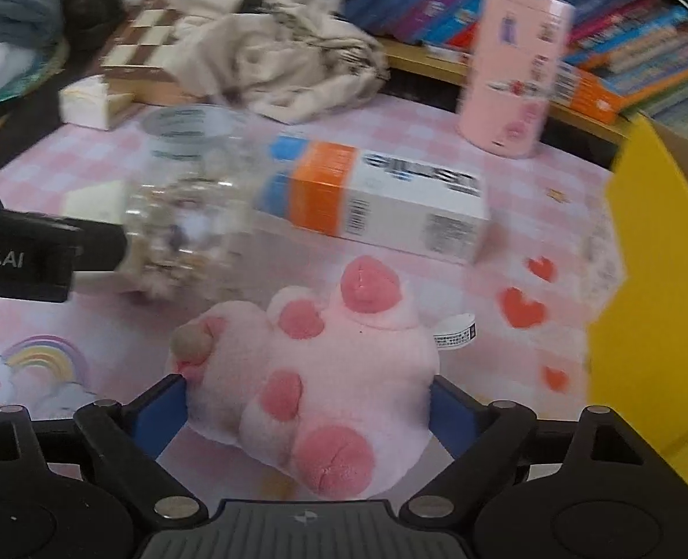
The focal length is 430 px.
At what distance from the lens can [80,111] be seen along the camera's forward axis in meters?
0.358

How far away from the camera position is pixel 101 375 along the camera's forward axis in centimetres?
19.4

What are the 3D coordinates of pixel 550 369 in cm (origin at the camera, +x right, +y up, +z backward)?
(12.0, -5.1, -22.7)

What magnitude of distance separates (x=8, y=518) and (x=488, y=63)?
0.416 meters

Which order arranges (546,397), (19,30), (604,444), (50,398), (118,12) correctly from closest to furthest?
(604,444) → (50,398) → (546,397) → (19,30) → (118,12)

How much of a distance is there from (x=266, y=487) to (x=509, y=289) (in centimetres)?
18.9

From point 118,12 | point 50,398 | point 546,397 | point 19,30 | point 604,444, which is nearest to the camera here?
point 604,444

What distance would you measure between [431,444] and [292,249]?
5.75 inches

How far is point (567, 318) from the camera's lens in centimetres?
25.4

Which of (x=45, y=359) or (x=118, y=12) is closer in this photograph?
(x=45, y=359)

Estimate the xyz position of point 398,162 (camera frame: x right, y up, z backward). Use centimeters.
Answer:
(3.7, 7.7, -28.0)

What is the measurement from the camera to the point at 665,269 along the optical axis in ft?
0.553

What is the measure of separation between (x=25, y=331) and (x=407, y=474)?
8.79 inches

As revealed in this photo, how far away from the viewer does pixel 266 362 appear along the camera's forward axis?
123mm

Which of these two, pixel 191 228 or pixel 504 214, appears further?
pixel 504 214

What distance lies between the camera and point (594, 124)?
406 mm

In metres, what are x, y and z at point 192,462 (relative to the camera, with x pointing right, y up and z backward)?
(-0.066, -0.082, -0.172)

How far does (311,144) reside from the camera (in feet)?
0.931

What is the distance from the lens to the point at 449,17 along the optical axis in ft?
1.464

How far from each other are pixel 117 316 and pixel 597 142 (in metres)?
0.525

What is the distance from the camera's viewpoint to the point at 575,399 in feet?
0.700

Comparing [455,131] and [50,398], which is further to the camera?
[455,131]

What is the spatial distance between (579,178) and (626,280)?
0.215 m
